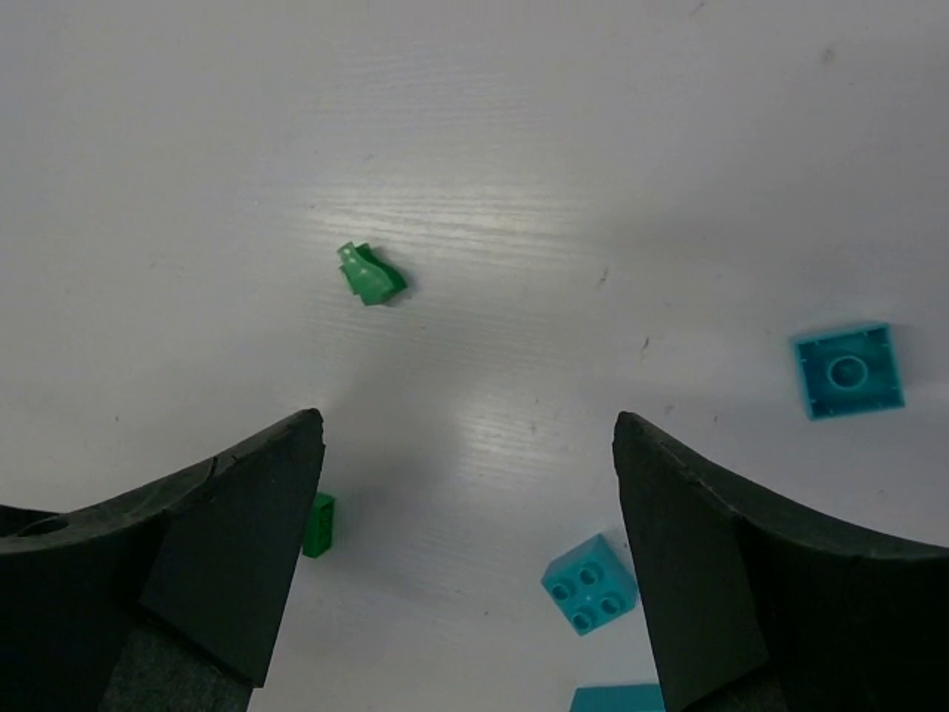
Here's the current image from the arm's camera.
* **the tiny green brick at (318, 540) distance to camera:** 32.1 centimeters
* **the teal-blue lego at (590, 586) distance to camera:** 26.1 centimeters
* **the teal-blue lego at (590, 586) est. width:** 3.5 centimeters
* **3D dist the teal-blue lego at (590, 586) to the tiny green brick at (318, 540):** 15.3 centimeters
